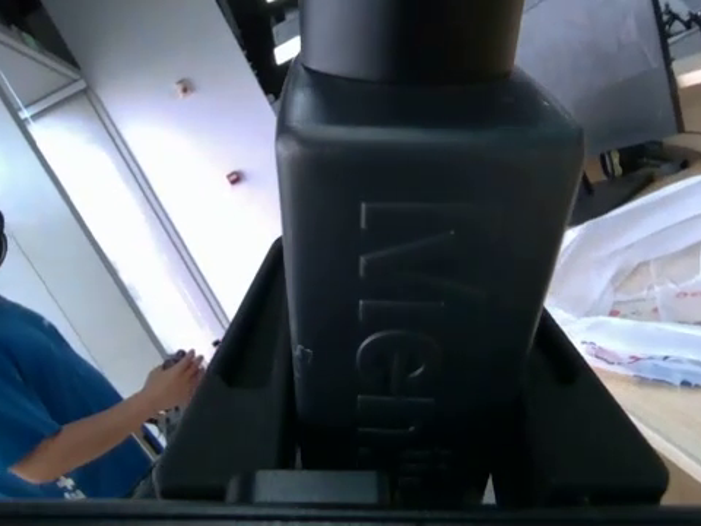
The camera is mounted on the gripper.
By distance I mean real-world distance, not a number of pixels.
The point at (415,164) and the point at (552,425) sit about 5 centimetres from each other.
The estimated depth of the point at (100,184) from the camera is 319 centimetres.
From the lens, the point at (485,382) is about 7 centimetres away.
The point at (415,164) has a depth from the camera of 5 centimetres.
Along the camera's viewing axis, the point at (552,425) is 7 centimetres out.
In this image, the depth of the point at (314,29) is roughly 6 centimetres.
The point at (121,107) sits 318 centimetres from the camera.
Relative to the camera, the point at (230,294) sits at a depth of 348 centimetres.
